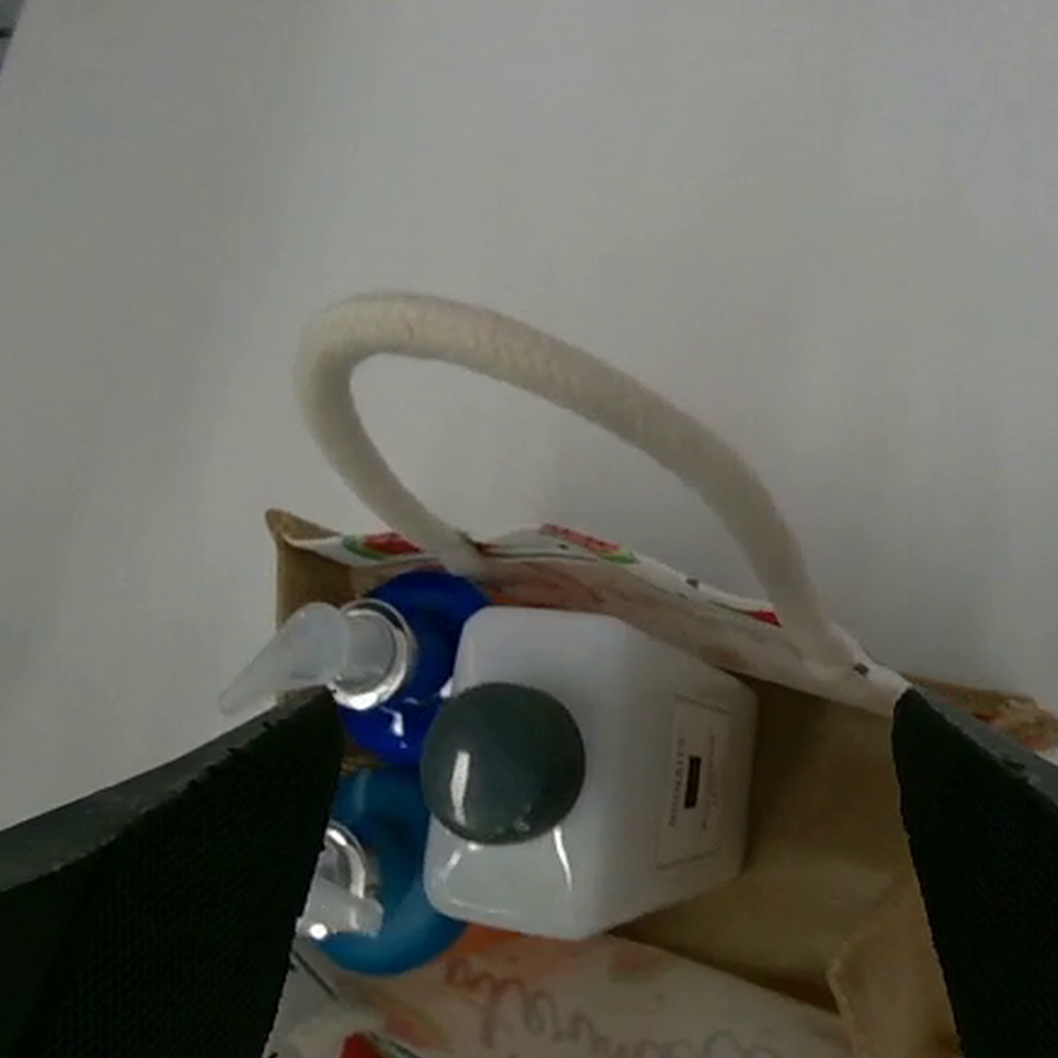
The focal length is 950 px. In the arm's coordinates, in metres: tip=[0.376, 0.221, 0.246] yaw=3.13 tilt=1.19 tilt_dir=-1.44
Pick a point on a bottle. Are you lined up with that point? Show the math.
Bottle: at (584, 756)
Going straight down, the gripper lands at: (816, 792)
Gap right in the image ≈ -0.028 m
Gap up in the image ≈ -0.001 m
Image right, in the arm's axes = (cos(yaw), sin(yaw)) = (cos(3.13), sin(3.13)) = (-1.000, 0.012)
Image up, in the arm's axes = (-sin(yaw), cos(yaw)) = (-0.012, -1.000)
Move = gap right × image right + gap up × image up = -0.028 × (-1.000, 0.012) + (-0.001) × (-0.012, -1.000) = (0.028, 0.001) m
New position = tip + move = (0.376, 0.221) + (0.028, 0.001) = (0.404, 0.222) m
Length of the move = √(0.028² + 0.001²) = 0.028 m
Lined up (within 0.02 m)? 0.028 ≥ 0.02, so no
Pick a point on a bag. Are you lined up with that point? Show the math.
Bag: at (821, 926)
Going straight down, the gripper lands at: (816, 792)
Gap right in the image ≈ 0.000 m
Gap up in the image ≈ -0.047 m
Image right, in the arm's axes = (cos(yaw), sin(yaw)) = (cos(3.13), sin(3.13)) = (-1.000, 0.012)
Image up, in the arm's axes = (-sin(yaw), cos(yaw)) = (-0.012, -1.000)
Move = gap right × image right + gap up × image up = 0.000 × (-1.000, 0.012) + (-0.047) × (-0.012, -1.000) = (0.001, 0.047) m
New position = tip + move = (0.376, 0.221) + (0.001, 0.047) = (0.377, 0.268) m
Length of the move = √(0.001² + 0.047²) = 0.047 m
Lined up (within 0.02 m)? 0.047 ≥ 0.02, so no
